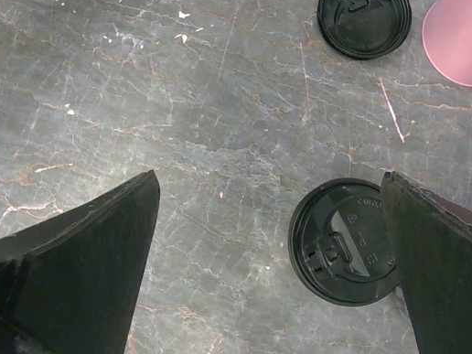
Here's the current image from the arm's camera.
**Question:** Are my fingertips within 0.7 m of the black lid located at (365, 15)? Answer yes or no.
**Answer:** Yes.

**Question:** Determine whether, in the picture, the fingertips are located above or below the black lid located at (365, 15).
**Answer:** Below.

